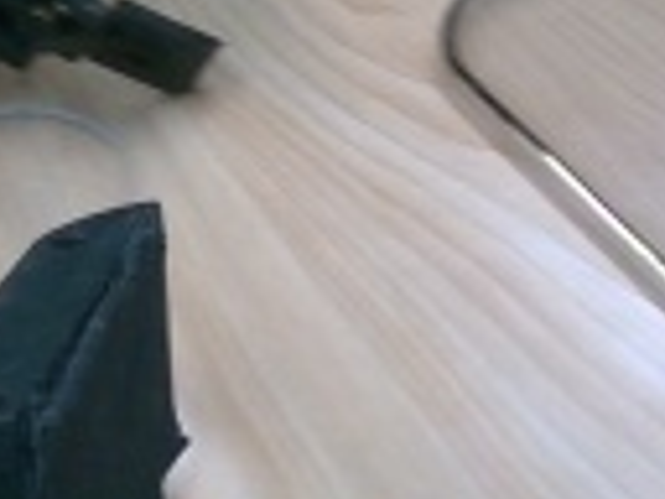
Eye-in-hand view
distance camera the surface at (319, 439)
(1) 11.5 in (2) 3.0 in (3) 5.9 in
1

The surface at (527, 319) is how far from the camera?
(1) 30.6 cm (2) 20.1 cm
1

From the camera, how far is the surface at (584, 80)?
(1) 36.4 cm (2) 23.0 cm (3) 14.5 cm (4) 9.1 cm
1

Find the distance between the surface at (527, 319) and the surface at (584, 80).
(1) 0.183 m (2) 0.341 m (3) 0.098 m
3

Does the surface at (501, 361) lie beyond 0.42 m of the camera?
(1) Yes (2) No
2

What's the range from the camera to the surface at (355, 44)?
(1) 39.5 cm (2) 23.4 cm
1

